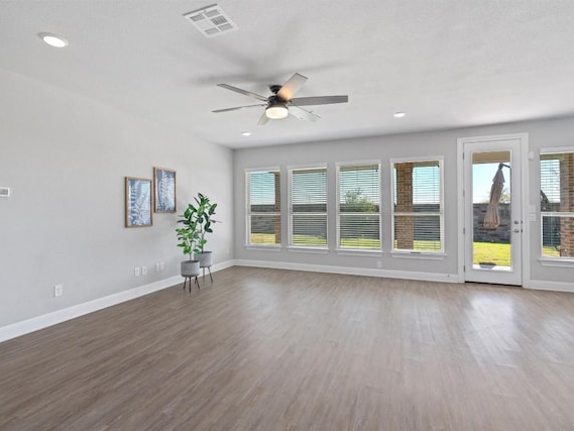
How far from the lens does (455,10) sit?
88.7 inches

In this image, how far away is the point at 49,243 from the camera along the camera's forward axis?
337 cm

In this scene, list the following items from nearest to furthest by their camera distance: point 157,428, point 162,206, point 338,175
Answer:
point 157,428 < point 162,206 < point 338,175

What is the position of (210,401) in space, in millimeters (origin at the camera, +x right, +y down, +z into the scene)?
(-550, 1324, 2070)

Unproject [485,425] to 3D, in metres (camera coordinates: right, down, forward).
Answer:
(1.23, 1.31, 1.89)

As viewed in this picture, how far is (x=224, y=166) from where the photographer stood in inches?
269

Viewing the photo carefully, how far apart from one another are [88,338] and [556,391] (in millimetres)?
4186

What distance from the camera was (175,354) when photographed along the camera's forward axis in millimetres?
2723

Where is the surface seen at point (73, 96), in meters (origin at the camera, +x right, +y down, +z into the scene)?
(-2.73, -1.52, 3.62)

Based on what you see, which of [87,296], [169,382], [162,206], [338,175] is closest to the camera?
[169,382]

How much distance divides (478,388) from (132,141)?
5073mm

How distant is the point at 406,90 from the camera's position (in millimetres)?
3726

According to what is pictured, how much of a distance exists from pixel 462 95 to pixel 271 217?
4.34m

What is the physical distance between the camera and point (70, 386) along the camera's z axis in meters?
2.21

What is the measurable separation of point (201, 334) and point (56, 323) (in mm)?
1839

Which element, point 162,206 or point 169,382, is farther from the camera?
point 162,206

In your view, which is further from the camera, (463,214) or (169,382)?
(463,214)

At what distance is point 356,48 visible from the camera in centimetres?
274

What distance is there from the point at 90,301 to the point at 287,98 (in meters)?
3.64

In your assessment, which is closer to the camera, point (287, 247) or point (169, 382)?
point (169, 382)

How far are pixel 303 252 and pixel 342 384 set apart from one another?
14.3 feet

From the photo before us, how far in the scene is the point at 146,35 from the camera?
2.45 m

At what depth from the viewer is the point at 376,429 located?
6.01ft
